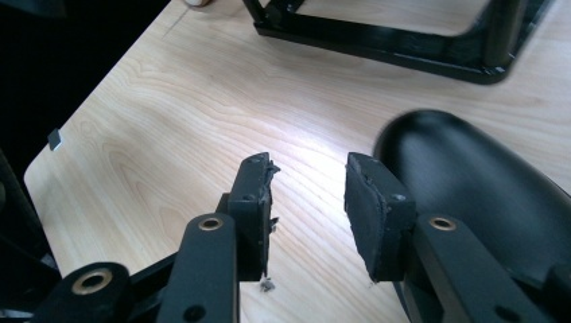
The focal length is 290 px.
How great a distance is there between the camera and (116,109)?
43.0 centimetres

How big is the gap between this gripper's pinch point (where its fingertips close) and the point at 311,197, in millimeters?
120

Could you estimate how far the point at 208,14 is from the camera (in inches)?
17.35

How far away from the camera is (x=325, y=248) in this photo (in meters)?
0.207

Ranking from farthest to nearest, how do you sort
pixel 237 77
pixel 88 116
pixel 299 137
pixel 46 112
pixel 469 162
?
pixel 46 112, pixel 88 116, pixel 237 77, pixel 299 137, pixel 469 162

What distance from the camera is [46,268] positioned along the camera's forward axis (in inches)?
16.76

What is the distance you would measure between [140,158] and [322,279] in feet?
0.864

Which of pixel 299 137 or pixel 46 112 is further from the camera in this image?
pixel 46 112

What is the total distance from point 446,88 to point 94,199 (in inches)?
15.38

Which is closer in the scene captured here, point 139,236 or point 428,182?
point 428,182

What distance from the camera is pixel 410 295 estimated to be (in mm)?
71

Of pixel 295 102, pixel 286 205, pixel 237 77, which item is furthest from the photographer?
pixel 237 77

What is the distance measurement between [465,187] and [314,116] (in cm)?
15.2

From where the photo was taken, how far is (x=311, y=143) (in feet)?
0.829

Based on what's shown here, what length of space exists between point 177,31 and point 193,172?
27.9cm

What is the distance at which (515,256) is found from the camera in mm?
102

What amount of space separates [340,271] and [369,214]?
0.129 meters

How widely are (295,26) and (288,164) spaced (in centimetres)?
16.4

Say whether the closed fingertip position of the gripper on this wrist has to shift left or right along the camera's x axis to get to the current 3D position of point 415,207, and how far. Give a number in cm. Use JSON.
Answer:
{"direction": "right", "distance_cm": 2.4}

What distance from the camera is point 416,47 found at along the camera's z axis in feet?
0.780

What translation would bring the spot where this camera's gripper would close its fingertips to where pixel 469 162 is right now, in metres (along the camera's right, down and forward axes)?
(0.085, -0.006, 0.036)

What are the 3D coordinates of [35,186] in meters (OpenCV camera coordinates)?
(-0.373, 0.038, 0.435)

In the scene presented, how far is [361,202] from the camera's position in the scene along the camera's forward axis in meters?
0.089

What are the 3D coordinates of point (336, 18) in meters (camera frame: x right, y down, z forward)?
(0.055, -0.153, 0.312)

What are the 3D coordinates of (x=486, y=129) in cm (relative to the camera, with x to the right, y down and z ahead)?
(13.6, -2.1, 19.6)

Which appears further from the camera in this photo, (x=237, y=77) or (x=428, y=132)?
(x=237, y=77)

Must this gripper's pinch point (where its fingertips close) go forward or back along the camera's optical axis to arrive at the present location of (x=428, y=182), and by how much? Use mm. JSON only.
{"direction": "forward", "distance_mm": 38}
